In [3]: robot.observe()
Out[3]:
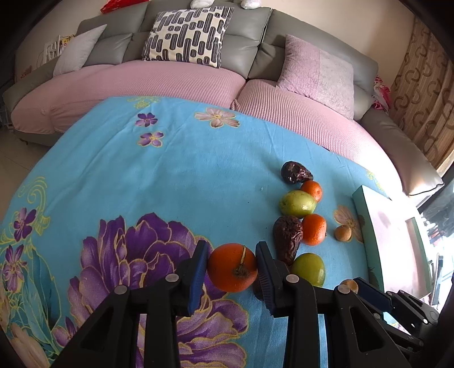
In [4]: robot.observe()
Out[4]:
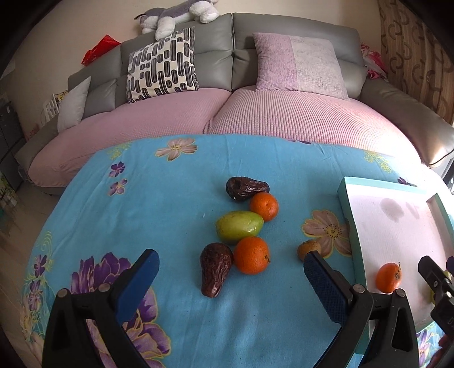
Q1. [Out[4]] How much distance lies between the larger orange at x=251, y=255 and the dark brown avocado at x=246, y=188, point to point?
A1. About 0.089 m.

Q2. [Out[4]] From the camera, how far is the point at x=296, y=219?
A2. About 0.213 m.

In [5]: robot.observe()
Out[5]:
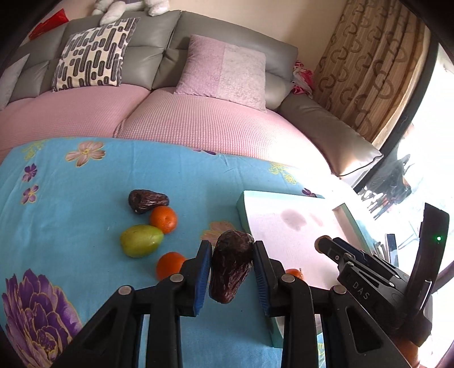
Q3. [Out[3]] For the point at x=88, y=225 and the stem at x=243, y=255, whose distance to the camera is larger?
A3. The point at x=88, y=225.

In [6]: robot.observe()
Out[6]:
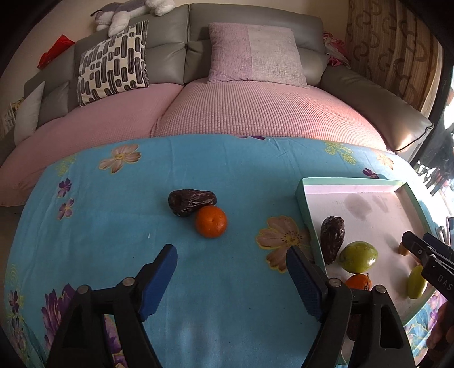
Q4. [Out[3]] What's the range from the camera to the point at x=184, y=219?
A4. About 0.180 m.

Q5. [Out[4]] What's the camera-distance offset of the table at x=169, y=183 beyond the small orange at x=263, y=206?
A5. About 0.066 m.

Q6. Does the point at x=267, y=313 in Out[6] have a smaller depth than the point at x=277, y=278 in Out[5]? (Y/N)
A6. N.

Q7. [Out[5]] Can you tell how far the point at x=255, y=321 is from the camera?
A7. About 0.171 m.

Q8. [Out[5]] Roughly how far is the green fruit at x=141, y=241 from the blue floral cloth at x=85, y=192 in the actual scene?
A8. About 0.137 m.

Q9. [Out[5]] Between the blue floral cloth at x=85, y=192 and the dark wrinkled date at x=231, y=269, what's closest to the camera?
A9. The dark wrinkled date.

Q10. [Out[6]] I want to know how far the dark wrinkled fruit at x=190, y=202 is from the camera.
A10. About 0.190 m.

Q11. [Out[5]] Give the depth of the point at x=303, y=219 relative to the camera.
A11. About 0.322 m.

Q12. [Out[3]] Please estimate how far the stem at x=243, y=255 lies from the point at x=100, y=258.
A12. About 0.137 m.

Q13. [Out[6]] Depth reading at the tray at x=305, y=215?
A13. About 0.199 m.

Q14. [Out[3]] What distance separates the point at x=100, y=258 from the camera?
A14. About 0.128 m.

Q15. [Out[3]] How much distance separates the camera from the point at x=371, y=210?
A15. About 0.272 m.

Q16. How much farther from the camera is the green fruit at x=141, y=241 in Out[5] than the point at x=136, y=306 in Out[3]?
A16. 0.106 m.

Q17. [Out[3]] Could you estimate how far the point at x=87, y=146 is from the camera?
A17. About 0.197 m.

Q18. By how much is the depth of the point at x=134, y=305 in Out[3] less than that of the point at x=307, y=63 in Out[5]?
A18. 0.923 m.

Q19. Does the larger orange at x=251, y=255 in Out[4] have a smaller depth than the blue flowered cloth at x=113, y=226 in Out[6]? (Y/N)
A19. Y.

